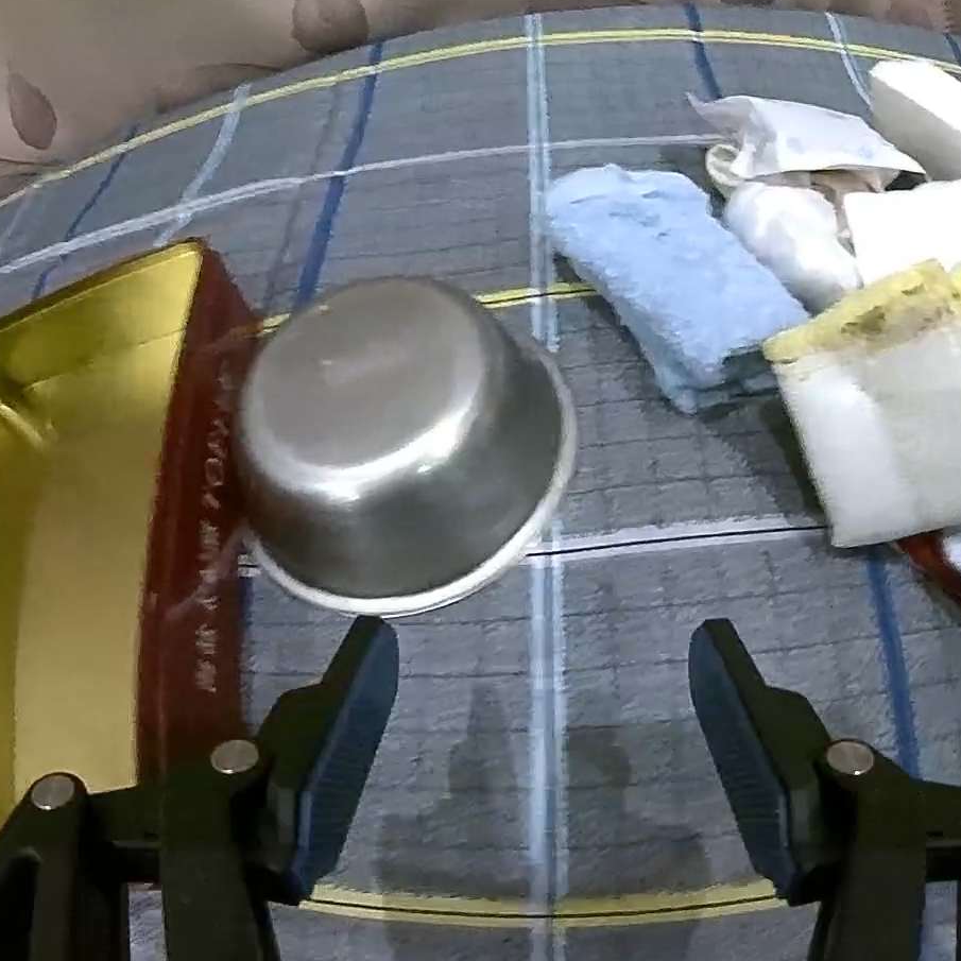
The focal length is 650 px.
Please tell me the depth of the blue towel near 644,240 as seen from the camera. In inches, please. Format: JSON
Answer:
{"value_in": 8.7}
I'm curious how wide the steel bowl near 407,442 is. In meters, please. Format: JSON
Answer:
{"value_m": 0.109}
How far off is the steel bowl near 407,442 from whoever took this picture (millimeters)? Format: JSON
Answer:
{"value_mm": 179}
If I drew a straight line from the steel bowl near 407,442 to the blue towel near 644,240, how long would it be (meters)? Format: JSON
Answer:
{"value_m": 0.112}
